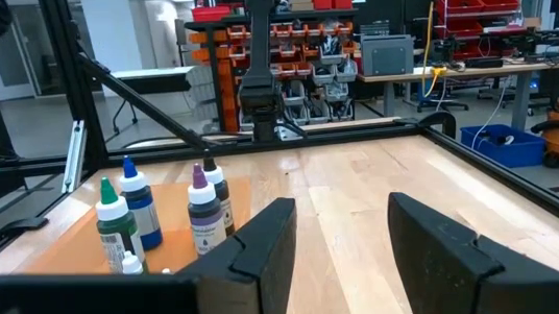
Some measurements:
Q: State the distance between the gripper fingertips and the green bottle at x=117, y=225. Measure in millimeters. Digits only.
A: 267
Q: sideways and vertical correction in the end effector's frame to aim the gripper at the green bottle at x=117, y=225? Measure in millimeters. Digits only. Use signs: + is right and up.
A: (-184, -113)
